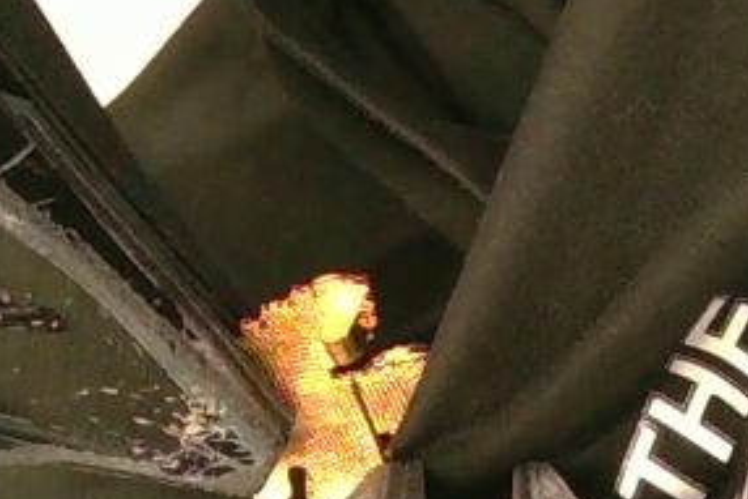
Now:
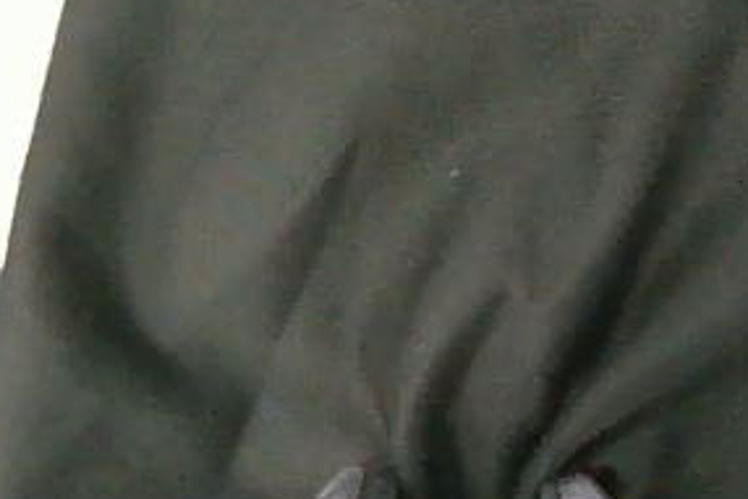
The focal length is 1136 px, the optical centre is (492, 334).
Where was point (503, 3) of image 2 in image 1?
out of view
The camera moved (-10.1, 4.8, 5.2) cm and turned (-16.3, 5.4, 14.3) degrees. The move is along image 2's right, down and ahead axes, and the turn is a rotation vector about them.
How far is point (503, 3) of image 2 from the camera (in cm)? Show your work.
Match in image 1: out of view, so can't triangulate
Estimated depth ≈ 13.8 cm
